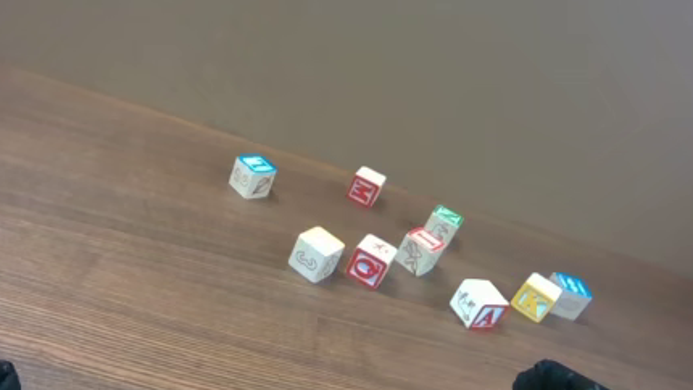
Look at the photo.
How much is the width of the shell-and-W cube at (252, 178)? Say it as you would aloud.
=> forty millimetres
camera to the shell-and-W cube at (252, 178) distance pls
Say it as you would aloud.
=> four hundred ninety-six millimetres
